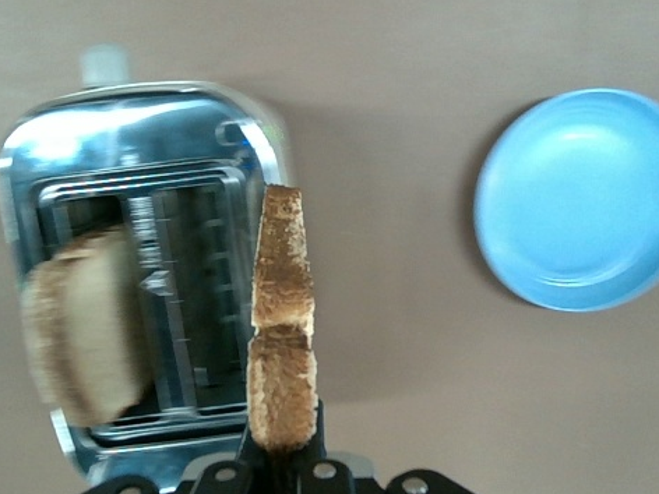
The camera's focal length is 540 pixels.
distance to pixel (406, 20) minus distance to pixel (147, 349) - 12.3 centimetres
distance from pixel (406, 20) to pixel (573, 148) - 18.5 centimetres
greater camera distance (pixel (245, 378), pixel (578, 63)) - pixel (578, 63)
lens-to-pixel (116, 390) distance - 30.2 centimetres
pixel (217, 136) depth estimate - 28.6 centimetres
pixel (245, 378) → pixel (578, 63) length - 38.4 centimetres
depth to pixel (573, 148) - 47.7 centimetres
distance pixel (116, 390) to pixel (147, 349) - 3.1 centimetres
